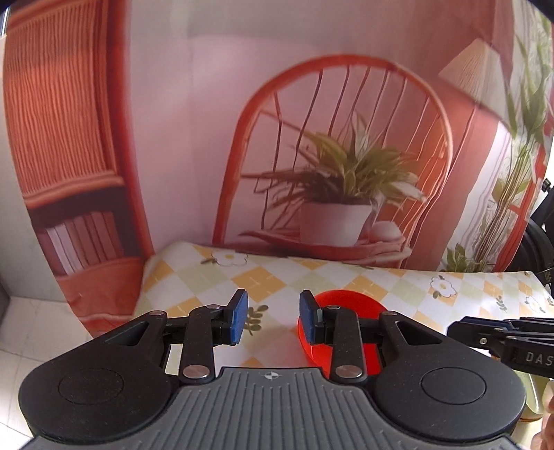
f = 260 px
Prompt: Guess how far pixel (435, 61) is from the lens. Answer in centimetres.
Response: 27.3

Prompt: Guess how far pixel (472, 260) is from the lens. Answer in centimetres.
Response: 58.8

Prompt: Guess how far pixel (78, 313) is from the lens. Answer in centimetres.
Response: 42.6

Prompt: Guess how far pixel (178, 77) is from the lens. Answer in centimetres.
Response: 25.7

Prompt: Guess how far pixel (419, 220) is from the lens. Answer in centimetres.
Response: 50.1

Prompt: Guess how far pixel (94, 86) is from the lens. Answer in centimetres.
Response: 23.0

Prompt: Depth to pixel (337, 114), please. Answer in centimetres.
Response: 32.5

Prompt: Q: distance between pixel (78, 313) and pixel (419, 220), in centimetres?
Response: 77.4

